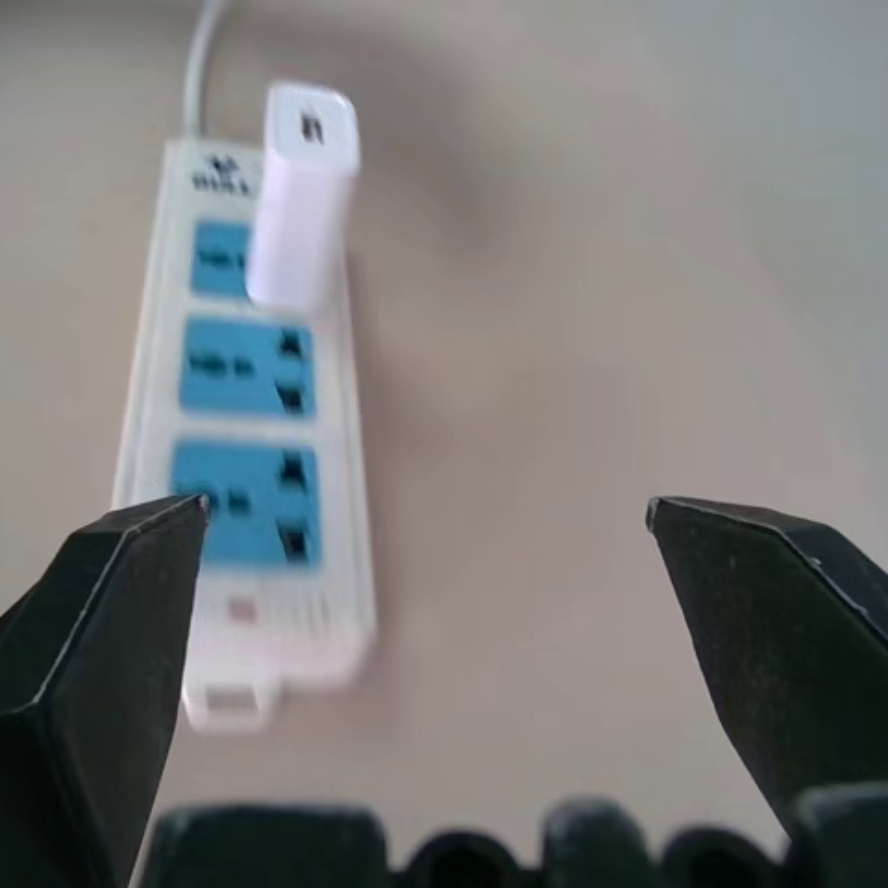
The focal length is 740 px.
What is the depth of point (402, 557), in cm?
21.4
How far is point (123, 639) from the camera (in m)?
0.070
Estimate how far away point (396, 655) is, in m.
0.197
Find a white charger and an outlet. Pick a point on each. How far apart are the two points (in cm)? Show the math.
White charger: at (309, 139), depth: about 19.7 cm
Outlet: at (263, 489), depth: about 18.6 cm
Offset in the image plane: about 9.4 cm
Depth offset = 19.7 - 18.6 = 1.1 cm
Straight-line distance = sqrt(offset in the image plane^2 + depth offset^2) = sqrt(9.4^2 + 1.1^2) = 9.5 cm
